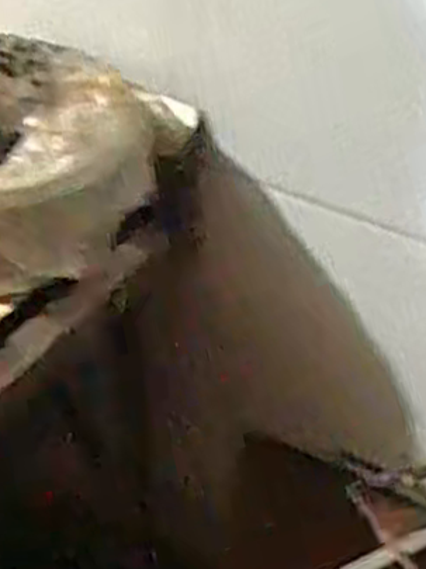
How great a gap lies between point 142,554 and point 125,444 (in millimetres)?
130

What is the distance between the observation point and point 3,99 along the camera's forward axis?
1069 millimetres

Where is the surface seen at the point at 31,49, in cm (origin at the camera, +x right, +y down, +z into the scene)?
(-18.3, -23.7, 102.2)

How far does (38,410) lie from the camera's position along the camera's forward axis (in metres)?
0.952

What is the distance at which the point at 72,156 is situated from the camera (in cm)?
85.9

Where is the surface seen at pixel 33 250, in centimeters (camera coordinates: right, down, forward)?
(-16.4, -3.0, 90.5)

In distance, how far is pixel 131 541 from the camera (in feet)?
3.311

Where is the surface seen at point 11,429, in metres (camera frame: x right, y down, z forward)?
(-0.193, 0.140, 0.943)

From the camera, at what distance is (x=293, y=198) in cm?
107.5

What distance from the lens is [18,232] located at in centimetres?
88.8

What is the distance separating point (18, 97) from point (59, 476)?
1.305 feet

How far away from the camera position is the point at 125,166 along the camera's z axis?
914mm

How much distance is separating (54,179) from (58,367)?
0.628ft

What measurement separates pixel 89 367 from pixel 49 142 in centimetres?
22.9

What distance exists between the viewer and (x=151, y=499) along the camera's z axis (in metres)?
0.998

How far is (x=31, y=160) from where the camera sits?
0.867m
